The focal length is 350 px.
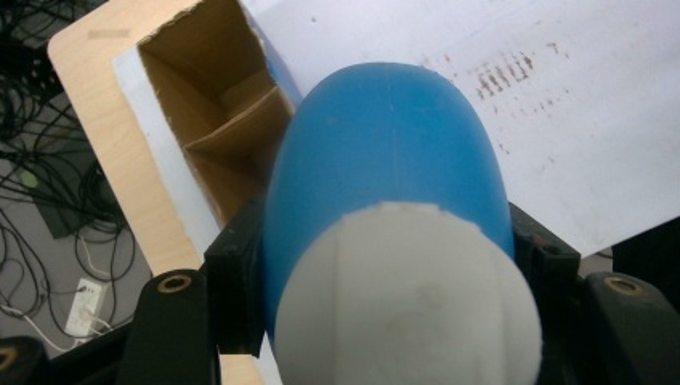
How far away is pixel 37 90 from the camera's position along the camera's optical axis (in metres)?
1.177

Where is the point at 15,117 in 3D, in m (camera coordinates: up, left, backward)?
(0.260, 1.128, -1.199)

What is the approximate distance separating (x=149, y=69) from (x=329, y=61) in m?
0.216

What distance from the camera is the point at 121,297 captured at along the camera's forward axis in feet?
4.025

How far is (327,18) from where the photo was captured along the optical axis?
0.441 meters

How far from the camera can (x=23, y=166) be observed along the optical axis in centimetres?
120.6

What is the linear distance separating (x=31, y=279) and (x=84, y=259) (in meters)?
0.237

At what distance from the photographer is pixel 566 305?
74mm

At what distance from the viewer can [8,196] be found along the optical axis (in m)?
1.268

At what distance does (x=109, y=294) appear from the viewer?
4.041 ft

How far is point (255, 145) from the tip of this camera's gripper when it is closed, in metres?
0.300

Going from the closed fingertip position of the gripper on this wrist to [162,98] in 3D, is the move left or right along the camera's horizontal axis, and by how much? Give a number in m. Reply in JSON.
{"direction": "left", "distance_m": 0.162}

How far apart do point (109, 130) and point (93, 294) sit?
103.1 cm

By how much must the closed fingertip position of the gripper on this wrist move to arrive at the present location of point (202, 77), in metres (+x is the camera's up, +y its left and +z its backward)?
(0.138, 0.166, -0.280)

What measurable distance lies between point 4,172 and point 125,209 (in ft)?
3.750

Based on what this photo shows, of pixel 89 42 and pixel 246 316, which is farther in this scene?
pixel 89 42

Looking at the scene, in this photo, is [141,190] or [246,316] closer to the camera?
[246,316]

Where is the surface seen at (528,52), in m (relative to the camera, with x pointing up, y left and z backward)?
(0.169, -0.225, -0.414)

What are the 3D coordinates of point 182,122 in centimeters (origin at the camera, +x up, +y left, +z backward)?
(6.3, 14.2, -31.1)

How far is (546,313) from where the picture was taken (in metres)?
0.076

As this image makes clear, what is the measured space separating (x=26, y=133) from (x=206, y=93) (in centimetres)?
122.9

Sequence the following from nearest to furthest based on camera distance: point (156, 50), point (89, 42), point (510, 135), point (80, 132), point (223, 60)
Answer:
point (156, 50) → point (223, 60) → point (510, 135) → point (89, 42) → point (80, 132)

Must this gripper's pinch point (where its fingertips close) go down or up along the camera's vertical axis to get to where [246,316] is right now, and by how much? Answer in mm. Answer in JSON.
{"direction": "down", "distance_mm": 19}

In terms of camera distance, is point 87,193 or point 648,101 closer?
point 648,101

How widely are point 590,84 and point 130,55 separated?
595 mm

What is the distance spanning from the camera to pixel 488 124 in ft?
1.384

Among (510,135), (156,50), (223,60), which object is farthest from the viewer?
(510,135)
